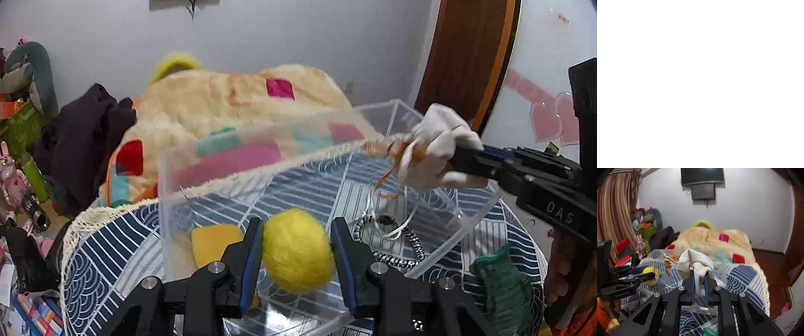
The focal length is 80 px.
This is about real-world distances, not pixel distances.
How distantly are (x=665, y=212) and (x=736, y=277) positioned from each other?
5.673ft

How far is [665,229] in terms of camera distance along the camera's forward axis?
769 millimetres

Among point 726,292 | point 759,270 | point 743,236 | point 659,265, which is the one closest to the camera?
point 726,292

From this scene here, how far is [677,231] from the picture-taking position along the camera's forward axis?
1.625 metres

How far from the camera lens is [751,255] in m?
0.503

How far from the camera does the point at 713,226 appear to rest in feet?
4.580

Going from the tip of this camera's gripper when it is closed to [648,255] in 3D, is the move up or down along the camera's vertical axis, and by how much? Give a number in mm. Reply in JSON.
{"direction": "up", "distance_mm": 30}

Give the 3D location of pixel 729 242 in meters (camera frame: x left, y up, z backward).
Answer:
(-0.257, 0.096, -0.615)

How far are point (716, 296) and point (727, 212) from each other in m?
1.433

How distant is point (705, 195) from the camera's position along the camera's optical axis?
104.4 cm

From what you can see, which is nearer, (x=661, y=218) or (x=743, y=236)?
(x=743, y=236)

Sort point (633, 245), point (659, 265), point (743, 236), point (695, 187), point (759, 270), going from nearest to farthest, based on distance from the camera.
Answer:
point (759, 270) → point (659, 265) → point (743, 236) → point (695, 187) → point (633, 245)

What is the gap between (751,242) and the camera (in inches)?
53.22

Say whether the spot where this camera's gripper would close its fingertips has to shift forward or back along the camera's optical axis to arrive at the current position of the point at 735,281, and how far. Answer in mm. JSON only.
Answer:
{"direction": "forward", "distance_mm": 57}

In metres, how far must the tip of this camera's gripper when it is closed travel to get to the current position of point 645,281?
0.121

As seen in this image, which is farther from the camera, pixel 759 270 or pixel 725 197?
pixel 725 197

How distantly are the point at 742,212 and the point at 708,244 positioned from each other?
1.072 metres

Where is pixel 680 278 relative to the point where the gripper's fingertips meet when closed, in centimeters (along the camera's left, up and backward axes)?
(5.6, -4.1, -11.2)

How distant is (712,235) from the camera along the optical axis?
663 mm

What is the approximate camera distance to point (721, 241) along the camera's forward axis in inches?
23.91

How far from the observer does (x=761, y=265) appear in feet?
3.626

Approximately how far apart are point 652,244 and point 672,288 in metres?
0.609

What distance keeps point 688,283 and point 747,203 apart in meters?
1.521

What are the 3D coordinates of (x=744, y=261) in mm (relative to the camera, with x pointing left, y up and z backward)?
(-283, -49, -429)

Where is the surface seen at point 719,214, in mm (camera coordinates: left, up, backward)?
(-368, 691, -1239)

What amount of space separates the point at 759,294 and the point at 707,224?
1395 millimetres
